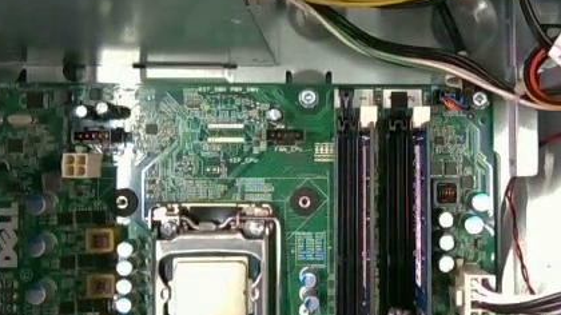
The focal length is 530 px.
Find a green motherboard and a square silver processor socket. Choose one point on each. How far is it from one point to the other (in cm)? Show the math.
Green motherboard: at (136, 246), depth ≈ 21.6 cm
Square silver processor socket: at (210, 288), depth ≈ 21.3 cm
Difference in the image plane ≈ 3.5 cm
Depth difference = 21.6 − 21.3 = 0.3 cm
Straight-line distance = √(difference in the image plane² + depth difference²) = √(3.5² + 0.3²) = 3.5 cm
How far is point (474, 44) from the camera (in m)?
0.239
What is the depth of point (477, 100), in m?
0.226
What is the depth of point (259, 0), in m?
0.166
